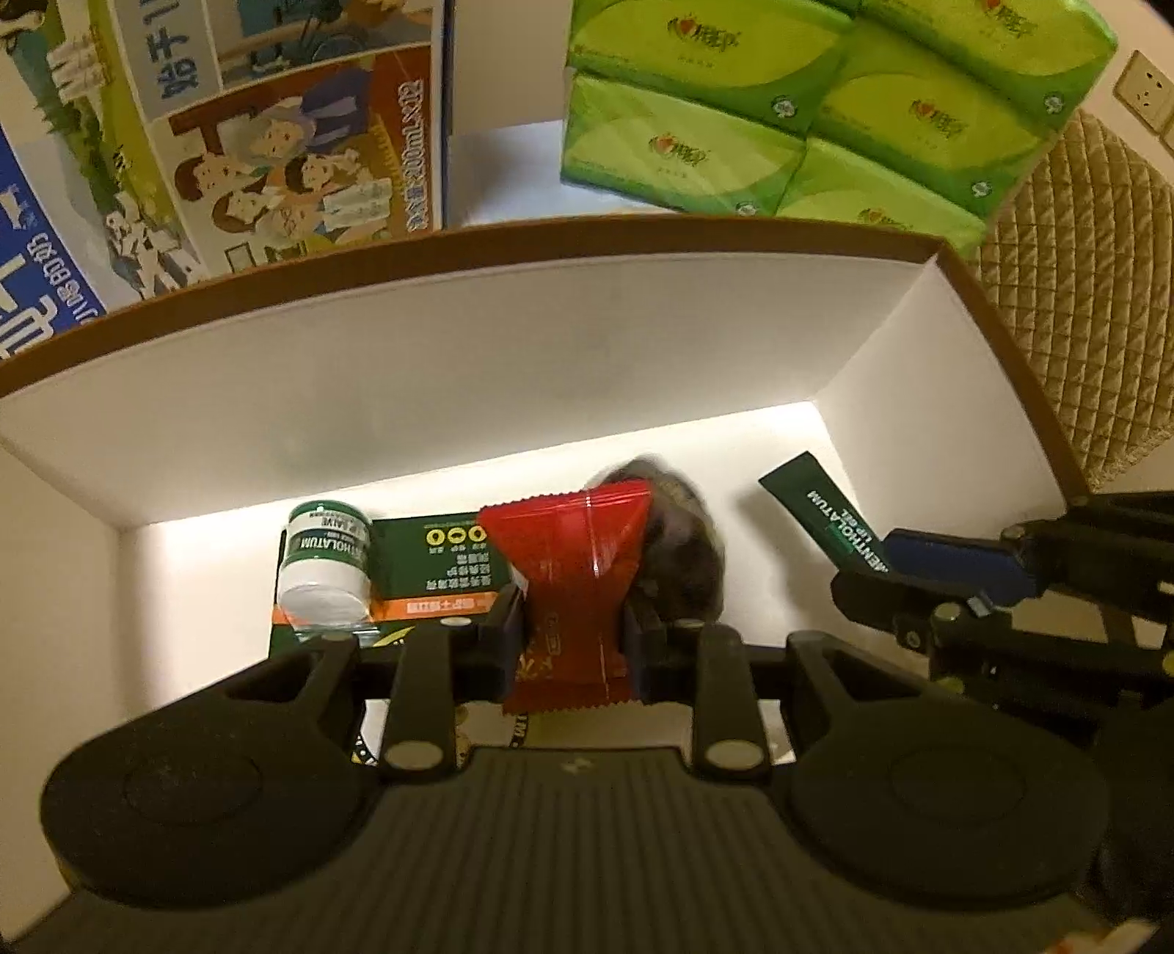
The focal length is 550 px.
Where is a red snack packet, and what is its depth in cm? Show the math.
Location: (577, 544)
Endpoints: (562, 495), (590, 706)
Apparent size = √((590 − 562)² + (706 − 495)²) = 213 px
Physical size ≈ 5.9 cm
Distance from the camera = focal length × physical size ÷ apparent size = 550 × 5.9 ÷ 213 = 15.2 cm
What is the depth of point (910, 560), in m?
0.144
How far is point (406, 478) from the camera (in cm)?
20.8
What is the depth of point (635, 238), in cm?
13.0
